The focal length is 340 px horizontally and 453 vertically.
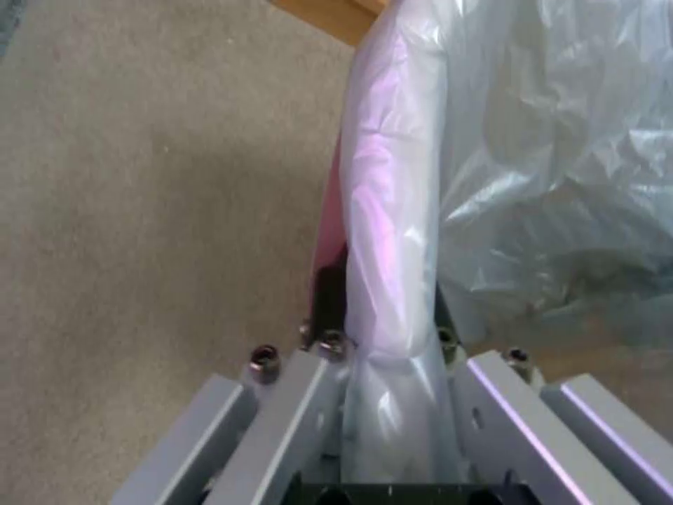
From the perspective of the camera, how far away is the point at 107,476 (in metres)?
0.253

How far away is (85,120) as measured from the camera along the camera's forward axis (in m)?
0.301

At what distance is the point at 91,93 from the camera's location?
0.307 meters

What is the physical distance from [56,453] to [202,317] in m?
0.121

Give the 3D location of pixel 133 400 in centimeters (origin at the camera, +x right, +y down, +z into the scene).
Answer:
(-16.1, 8.8, 26.9)

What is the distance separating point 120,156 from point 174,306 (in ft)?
0.374

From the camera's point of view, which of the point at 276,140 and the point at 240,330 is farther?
the point at 276,140

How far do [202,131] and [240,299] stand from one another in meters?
0.131

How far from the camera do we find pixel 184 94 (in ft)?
1.106

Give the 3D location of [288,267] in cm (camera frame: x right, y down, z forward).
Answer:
(-4.8, 1.2, 33.9)

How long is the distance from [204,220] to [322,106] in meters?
0.164

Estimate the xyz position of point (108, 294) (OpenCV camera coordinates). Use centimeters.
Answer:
(-18.8, 2.6, 27.9)

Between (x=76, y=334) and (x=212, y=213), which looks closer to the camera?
(x=76, y=334)

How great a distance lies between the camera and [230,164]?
0.340 meters

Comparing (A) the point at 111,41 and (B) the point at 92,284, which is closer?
(B) the point at 92,284

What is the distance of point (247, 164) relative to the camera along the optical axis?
13.64 inches

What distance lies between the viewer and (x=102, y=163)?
0.299 meters

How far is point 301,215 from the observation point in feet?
1.167

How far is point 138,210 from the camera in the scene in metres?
0.301

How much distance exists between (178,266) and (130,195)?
6.4cm

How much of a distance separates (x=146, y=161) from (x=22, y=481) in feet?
0.661
